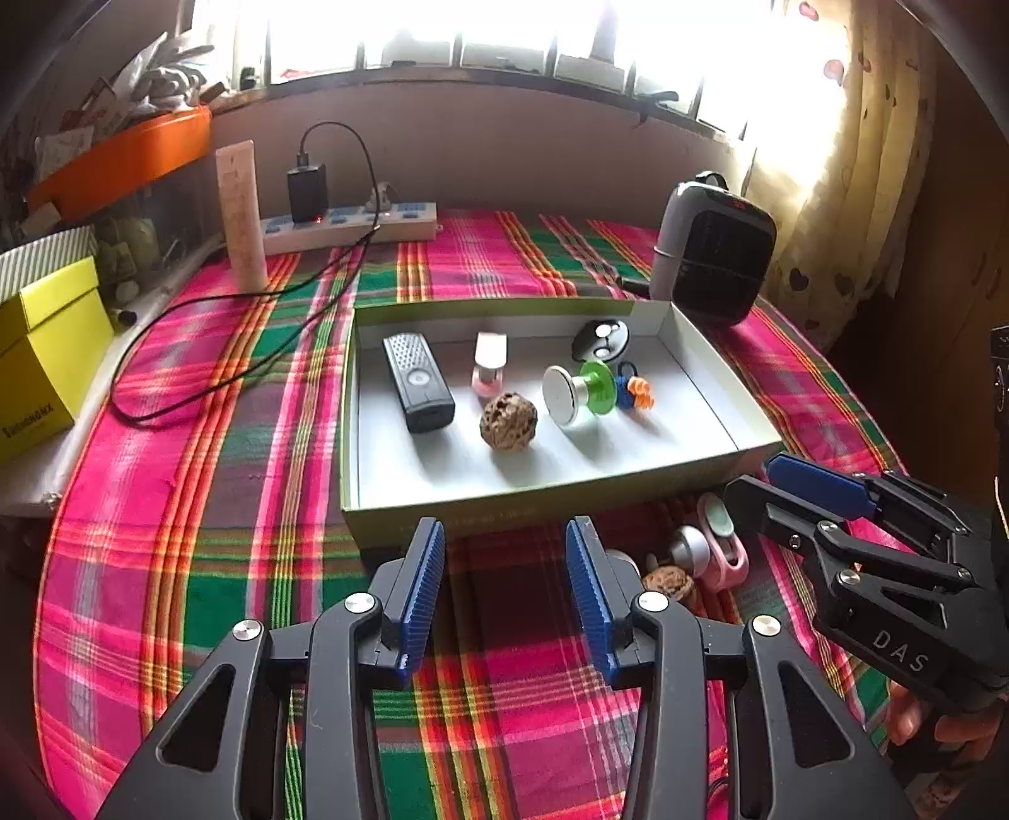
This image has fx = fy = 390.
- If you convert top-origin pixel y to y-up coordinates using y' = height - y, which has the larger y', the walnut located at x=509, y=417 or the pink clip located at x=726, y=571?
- the walnut
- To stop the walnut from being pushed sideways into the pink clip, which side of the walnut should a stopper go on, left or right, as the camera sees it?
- right
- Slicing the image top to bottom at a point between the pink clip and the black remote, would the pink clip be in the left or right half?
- right
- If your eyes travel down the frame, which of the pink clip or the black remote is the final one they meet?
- the pink clip
